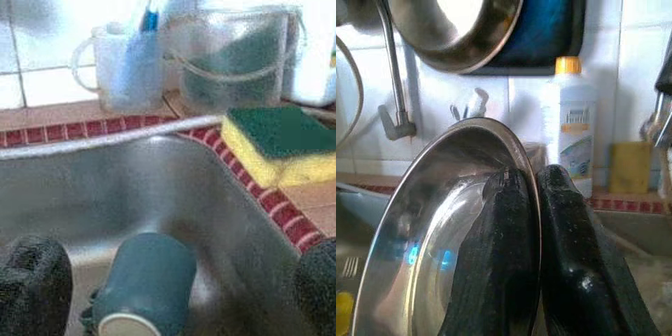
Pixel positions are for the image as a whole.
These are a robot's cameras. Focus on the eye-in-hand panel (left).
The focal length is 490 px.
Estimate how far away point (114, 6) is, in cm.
49.2
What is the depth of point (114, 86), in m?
0.478
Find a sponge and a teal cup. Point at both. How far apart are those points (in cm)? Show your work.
Sponge: at (284, 141), depth: about 36.9 cm
Teal cup: at (147, 296), depth: about 40.5 cm
Gap across the image: about 16.1 cm
Depth gap = 40.5 - 36.9 = 3.6 cm
Straight-line distance = sqrt(gap across the image^2 + depth gap^2) = sqrt(16.1^2 + 3.6^2) = 16.5 cm
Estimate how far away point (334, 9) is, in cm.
44.5
